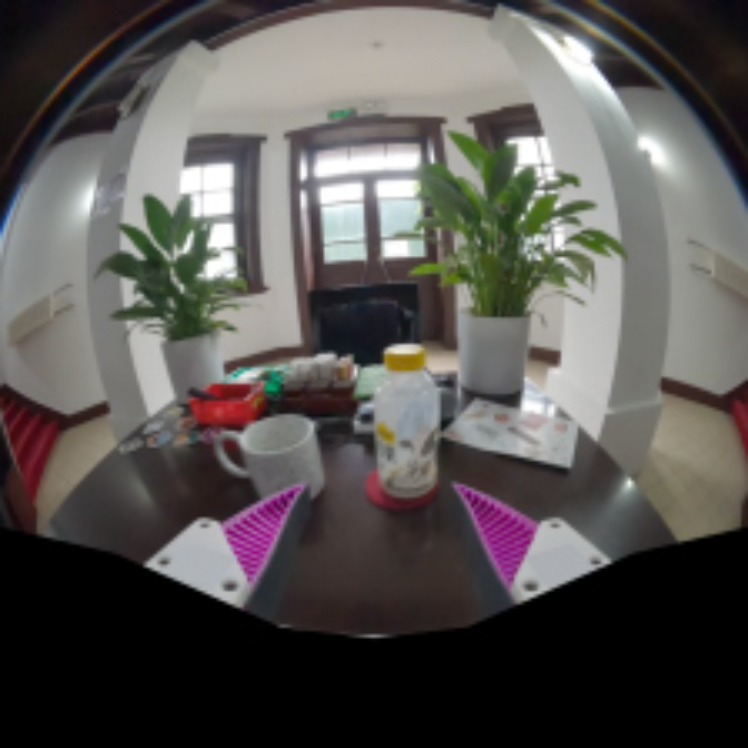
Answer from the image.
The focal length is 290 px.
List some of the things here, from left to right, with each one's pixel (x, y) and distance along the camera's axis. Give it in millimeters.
1. green plant: [175, 298]; 517 mm
2. white plant pot: [192, 362]; 577 mm
3. red plastic basket: [238, 405]; 487 mm
4. white mug: [265, 442]; 354 mm
5. black chair: [358, 322]; 1014 mm
6. red round coaster: [372, 485]; 338 mm
7. bottle with yellow cap: [405, 405]; 271 mm
8. white plant pot: [492, 348]; 522 mm
9. green plant: [502, 258]; 471 mm

